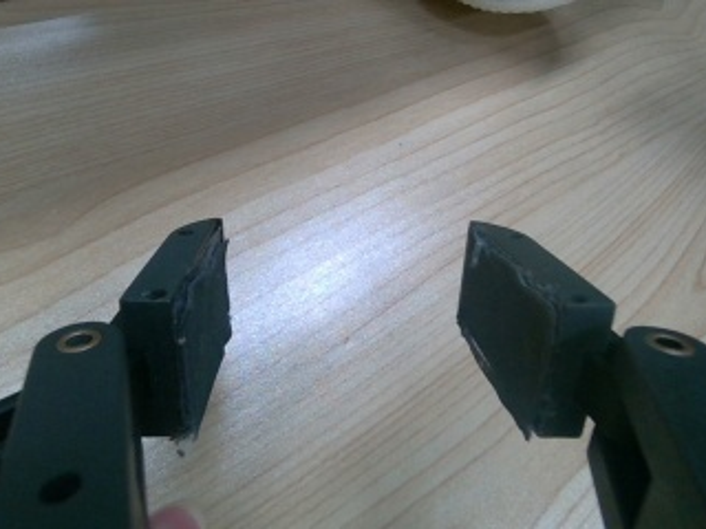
(1) Can you tell how far the surface at (x=45, y=380) is from the camera (centimeters)? Reply in plain English.
Solution: The camera is separated from the surface at (x=45, y=380) by 6.1 cm.
(2) Estimate depth: the surface at (x=351, y=419). Report lengths in centimeters. Reply in plain English.
Solution: The surface at (x=351, y=419) sits 12.6 cm from the camera.
(3) Please tell me the depth of the surface at (x=25, y=316) as seen from the camera. Report lengths in centimeters. Reply in plain English.
Solution: The depth of the surface at (x=25, y=316) is 11.5 cm.
